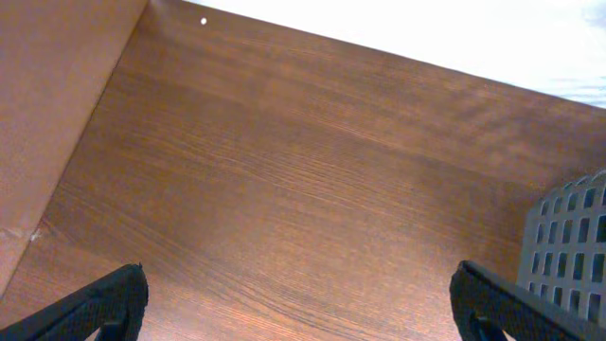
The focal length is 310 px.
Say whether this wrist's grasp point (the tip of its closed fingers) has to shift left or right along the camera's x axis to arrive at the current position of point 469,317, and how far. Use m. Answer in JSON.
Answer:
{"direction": "right", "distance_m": 0.047}

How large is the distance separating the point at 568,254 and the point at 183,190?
18.41 inches

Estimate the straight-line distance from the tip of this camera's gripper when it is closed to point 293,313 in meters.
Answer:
0.34

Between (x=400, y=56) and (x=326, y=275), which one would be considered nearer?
(x=326, y=275)

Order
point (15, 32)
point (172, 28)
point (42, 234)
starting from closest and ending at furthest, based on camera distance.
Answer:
point (15, 32) < point (42, 234) < point (172, 28)

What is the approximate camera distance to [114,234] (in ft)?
1.43

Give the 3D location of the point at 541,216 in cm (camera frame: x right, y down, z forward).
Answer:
(29.6, 5.6, 37.9)

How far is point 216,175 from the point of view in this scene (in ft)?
1.48

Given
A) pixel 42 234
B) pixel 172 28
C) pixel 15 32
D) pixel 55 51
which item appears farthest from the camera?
pixel 172 28

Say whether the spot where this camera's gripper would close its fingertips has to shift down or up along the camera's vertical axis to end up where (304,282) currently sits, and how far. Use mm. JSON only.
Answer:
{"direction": "down", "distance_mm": 116}

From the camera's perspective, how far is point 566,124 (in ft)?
1.46

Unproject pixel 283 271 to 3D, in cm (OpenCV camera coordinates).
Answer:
(-2.8, 13.5, 41.6)

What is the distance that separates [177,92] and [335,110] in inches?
9.85

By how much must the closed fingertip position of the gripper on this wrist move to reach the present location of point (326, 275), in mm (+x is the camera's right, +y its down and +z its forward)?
(31, 106, 318)

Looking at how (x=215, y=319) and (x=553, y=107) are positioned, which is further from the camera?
(x=553, y=107)

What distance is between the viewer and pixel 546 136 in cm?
44.2

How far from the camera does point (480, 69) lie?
45.4 centimetres

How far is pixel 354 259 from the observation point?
0.42 meters

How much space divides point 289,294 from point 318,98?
11.19 inches

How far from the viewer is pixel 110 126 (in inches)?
18.69

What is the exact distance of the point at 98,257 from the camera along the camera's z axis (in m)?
0.43

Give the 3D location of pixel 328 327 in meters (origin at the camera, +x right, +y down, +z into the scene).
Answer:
(0.031, 0.203, 0.399)

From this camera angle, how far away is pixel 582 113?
448 mm

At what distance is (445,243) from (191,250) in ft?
1.15

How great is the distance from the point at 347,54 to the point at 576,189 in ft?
1.12

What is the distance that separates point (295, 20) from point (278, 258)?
36.2 centimetres
